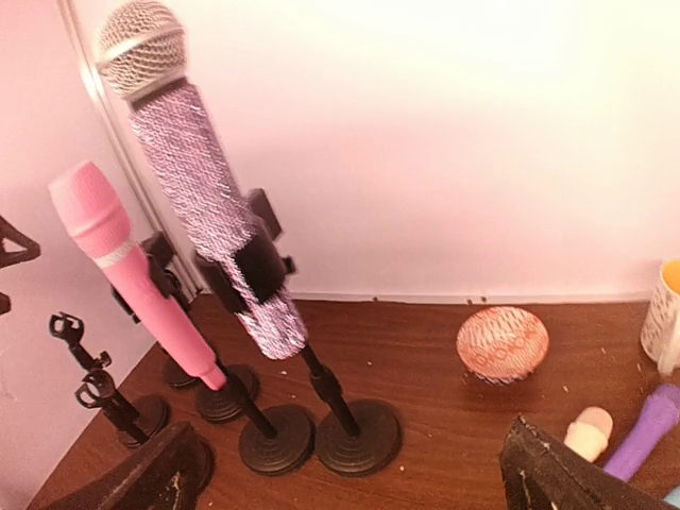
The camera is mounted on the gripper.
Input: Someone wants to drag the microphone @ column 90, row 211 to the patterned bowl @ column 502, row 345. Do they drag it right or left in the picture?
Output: right
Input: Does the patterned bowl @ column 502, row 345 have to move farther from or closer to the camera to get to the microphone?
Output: closer
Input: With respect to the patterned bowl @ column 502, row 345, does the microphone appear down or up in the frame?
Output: up
